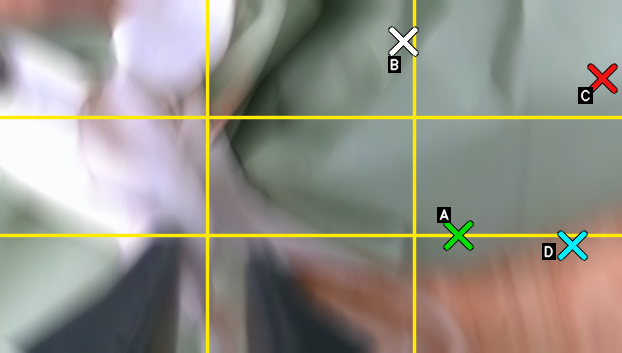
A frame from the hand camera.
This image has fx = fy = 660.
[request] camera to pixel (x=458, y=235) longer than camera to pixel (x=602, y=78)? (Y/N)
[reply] Y
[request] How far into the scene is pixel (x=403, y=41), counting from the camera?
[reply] 0.162 m
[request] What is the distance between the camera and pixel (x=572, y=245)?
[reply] 0.185 m
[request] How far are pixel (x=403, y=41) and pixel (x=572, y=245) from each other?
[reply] 0.072 m
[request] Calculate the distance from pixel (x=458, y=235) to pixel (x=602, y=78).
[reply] 0.043 m
